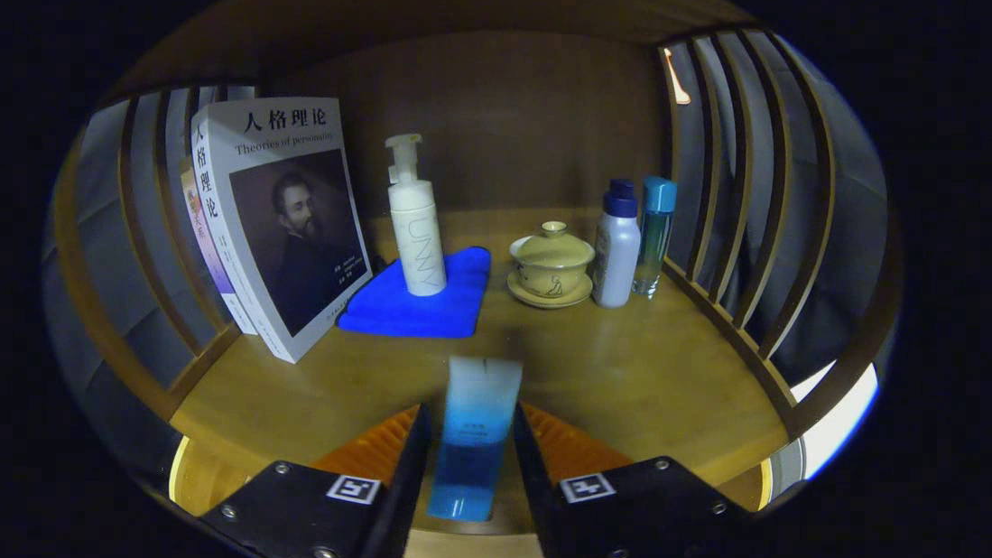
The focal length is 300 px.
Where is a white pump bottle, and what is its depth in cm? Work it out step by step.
Location: (416, 224)
Edge pixels: (391, 219), (436, 211)
Apparent size = sqrt((436 - 391)^2 + (219 - 211)^2) = 46 px
True size: about 4.4 cm
Depth = focal length * true size / apparent size = 300 * 4.4 / 46 = 28.7 cm
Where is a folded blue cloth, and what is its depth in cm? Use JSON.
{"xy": [415, 304], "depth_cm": 28.2}
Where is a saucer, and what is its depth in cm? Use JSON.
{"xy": [552, 302], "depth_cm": 27.3}
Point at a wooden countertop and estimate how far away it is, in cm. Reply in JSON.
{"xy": [623, 372], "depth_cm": 19.9}
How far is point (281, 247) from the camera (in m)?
0.22
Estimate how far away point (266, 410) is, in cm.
17.9
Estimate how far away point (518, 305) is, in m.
0.30
